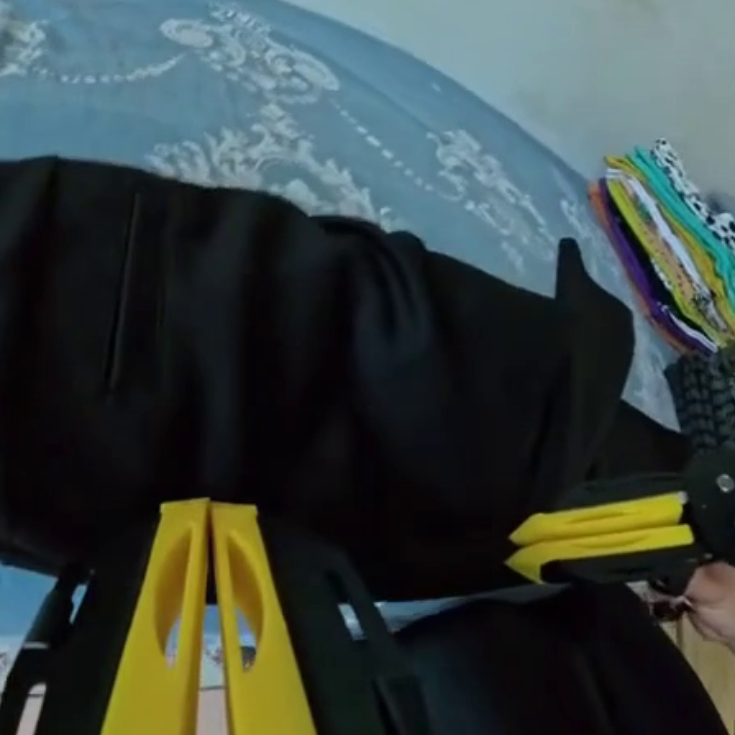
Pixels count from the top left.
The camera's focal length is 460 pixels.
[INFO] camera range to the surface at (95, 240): 21.4 centimetres
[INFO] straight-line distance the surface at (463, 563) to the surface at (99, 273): 28.4 centimetres
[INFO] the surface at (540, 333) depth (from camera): 44.3 centimetres
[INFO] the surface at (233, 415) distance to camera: 21.8 centimetres
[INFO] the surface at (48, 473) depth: 15.3 centimetres
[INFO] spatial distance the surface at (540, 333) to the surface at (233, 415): 32.5 centimetres
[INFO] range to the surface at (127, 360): 19.5 centimetres
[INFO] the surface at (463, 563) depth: 30.0 centimetres
